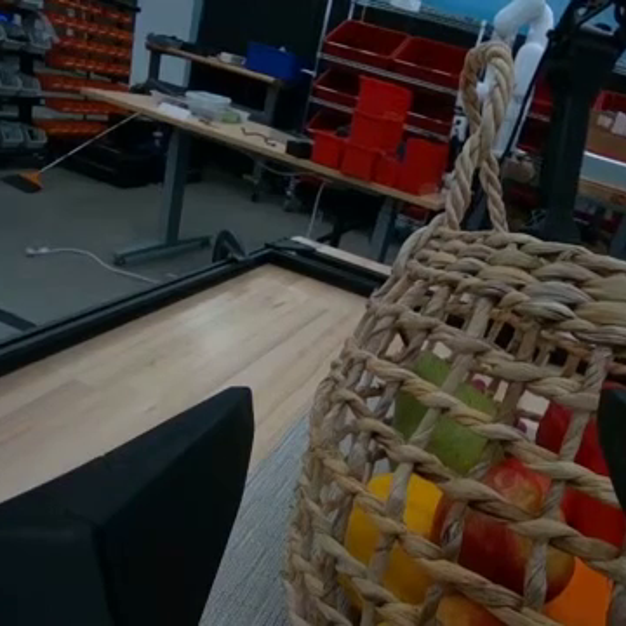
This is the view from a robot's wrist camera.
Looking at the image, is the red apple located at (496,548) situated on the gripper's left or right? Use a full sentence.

With the gripper as reference, the red apple located at (496,548) sits to the right.

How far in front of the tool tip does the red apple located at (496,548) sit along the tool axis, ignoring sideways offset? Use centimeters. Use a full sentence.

Along the gripper's pointing direction, the red apple located at (496,548) lies ahead of the fingertips by 3.8 cm.

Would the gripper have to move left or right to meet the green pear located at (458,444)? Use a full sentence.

Horizontally, the green pear located at (458,444) is offset from the gripper to the right.

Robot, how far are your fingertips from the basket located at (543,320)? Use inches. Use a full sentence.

Measured at the fingertips, my distance to the basket located at (543,320) is 3.6 in.

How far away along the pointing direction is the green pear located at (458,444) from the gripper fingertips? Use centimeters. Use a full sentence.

The gripper's remaining advance to be level with the green pear located at (458,444) is 6.3 cm.

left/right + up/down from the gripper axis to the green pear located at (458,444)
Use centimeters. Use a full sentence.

In the gripper's frame, pointing the fingers straight at the green pear located at (458,444) calls for a shift of 1.4 cm to the right and 4.7 cm down.

